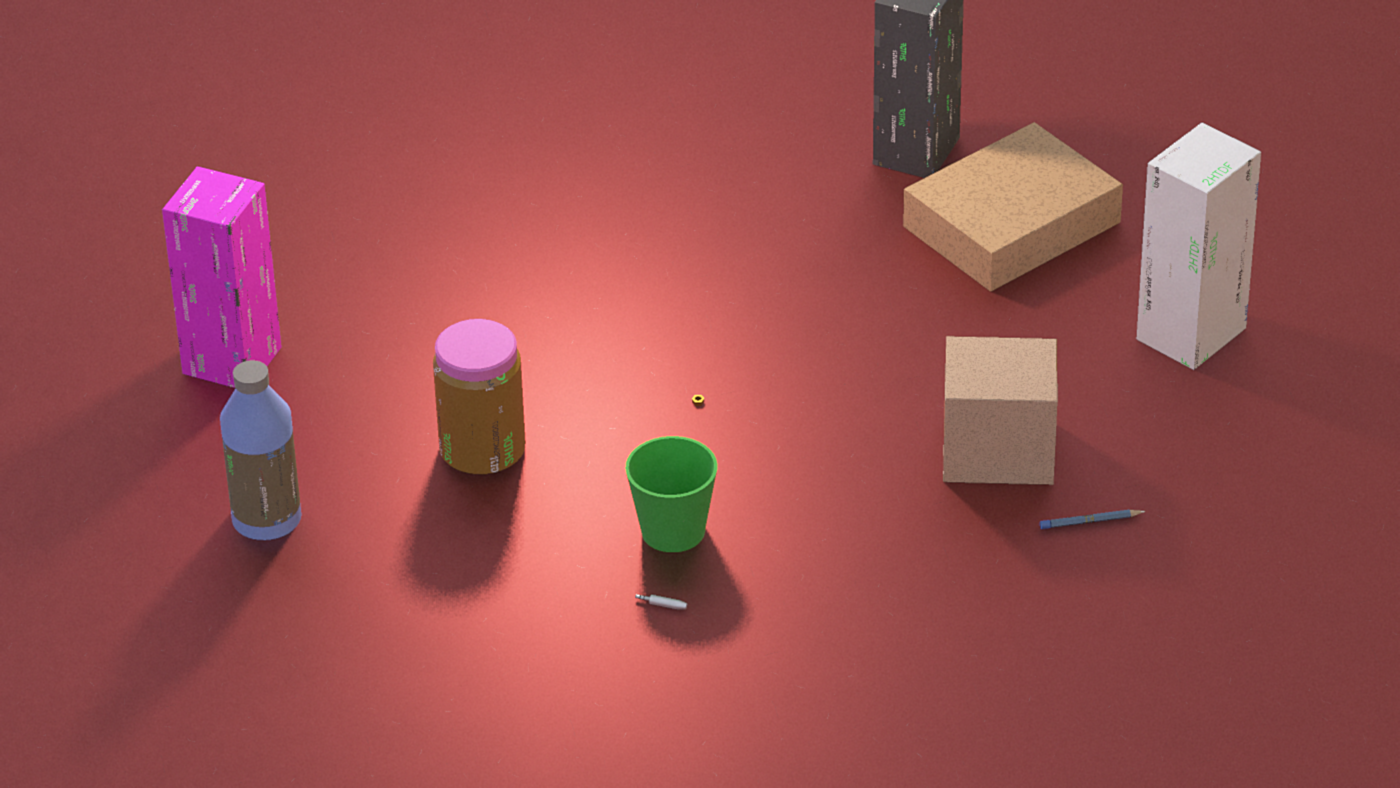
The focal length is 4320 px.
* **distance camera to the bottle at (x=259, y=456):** 3.75 meters.
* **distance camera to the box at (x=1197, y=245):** 3.87 meters.
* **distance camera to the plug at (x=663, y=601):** 3.73 meters.
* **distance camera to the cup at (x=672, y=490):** 3.82 meters.
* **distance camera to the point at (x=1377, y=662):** 3.67 meters.
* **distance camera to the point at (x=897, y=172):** 4.19 meters.
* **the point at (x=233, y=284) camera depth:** 3.88 meters.
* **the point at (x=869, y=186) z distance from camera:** 4.18 meters.
